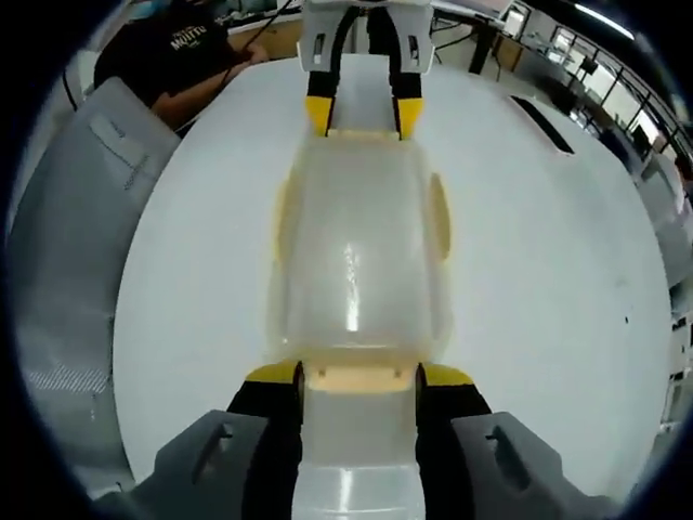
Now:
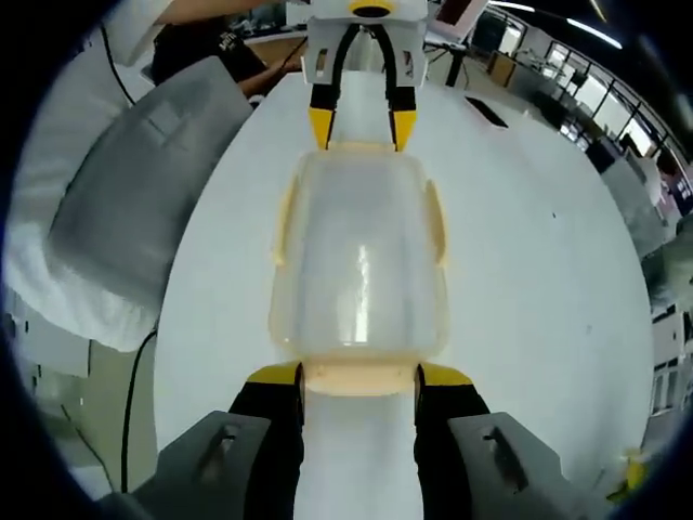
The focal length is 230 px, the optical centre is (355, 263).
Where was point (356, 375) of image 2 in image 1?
moved
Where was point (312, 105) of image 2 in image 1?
moved
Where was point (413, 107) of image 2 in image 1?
moved
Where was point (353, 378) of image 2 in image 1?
moved
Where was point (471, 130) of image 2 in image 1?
[539, 168]
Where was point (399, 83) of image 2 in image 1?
moved
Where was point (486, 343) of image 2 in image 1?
out of view
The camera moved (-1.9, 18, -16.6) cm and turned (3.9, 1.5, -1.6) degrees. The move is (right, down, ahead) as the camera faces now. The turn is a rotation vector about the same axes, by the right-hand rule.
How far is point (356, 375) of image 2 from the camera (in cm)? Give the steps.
Same point in image 1: it moved, so can't triangulate
Estimated depth ≈ 11.2 cm
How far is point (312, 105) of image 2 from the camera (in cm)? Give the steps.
Same point in image 1: it moved, so can't triangulate
Estimated depth ≈ 15.5 cm
